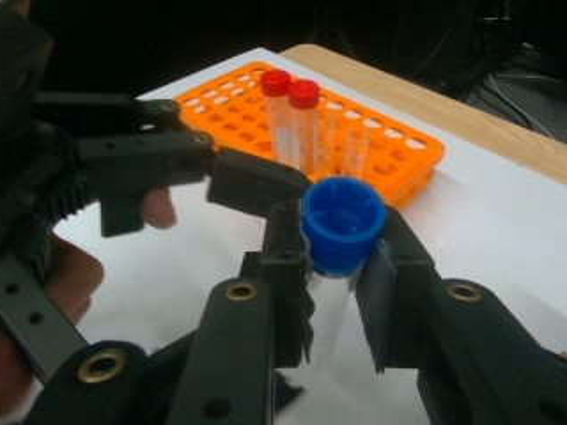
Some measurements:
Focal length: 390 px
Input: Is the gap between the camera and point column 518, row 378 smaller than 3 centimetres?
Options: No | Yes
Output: No
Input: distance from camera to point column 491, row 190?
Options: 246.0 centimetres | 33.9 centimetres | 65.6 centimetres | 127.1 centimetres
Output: 33.9 centimetres
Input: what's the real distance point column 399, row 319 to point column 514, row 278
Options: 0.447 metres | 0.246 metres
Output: 0.246 metres
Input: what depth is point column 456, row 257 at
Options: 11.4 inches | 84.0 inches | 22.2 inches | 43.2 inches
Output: 11.4 inches
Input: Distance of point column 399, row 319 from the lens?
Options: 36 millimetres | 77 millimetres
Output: 77 millimetres
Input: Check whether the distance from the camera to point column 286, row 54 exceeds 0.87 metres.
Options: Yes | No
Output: No
